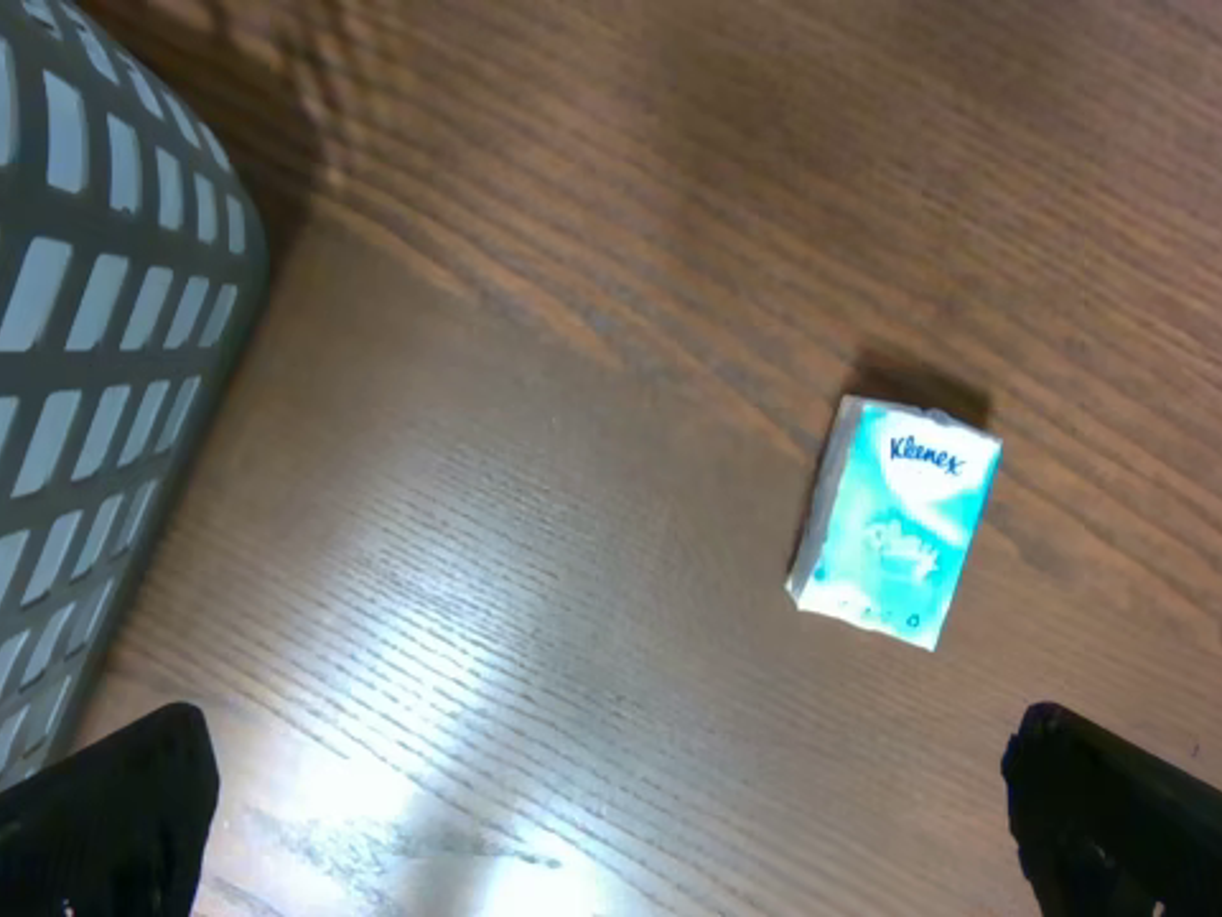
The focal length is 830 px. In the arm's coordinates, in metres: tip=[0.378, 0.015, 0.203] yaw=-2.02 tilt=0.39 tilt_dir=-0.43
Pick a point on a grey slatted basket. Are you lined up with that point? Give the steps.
Grey slatted basket: at (26, 253)
Spot straight below the gripper: (605, 511)
Error right in the picture ≈ -0.109 m
Error up in the picture ≈ 0.067 m
Picture right, in the arm's axes = (cos(yaw), sin(yaw)) = (cos(-2.02), sin(-2.02)) = (-0.434, -0.901)
Picture up, in the arm's axes = (-sin(yaw), cos(yaw)) = (0.901, -0.434)
Move = error right × picture right + error up × picture up = -0.109 × (-0.434, -0.901) + 0.067 × (0.901, -0.434) = (0.108, 0.069) m
Goal = tip + move = (0.378, 0.015) + (0.108, 0.069) = (0.486, 0.084) m
Distance to move = √(0.108² + 0.069²) = 0.128 m
Lined up (within 0.02 m)? 0.128 ≥ 0.02, so no
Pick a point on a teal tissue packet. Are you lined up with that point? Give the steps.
Teal tissue packet: at (910, 462)
Spot straight below the gripper: (605, 511)
Error right in the picture ≈ 0.101 m
Error up in the picture ≈ 0.022 m
Picture right, in the arm's axes = (cos(yaw), sin(yaw)) = (cos(-2.02), sin(-2.02)) = (-0.434, -0.901)
Picture up, in the arm's axes = (-sin(yaw), cos(yaw)) = (0.901, -0.434)
Move = error right × picture right + error up × picture up = 0.101 × (-0.434, -0.901) + 0.022 × (0.901, -0.434) = (-0.024, -0.101) m
Goal = tip + move = (0.378, 0.015) + (-0.024, -0.101) = (0.354, -0.086) m
Distance to move = √((-0.024)² + (-0.101)²) = 0.104 m
Lined up (within 0.02 m)? 0.104 ≥ 0.02, so no
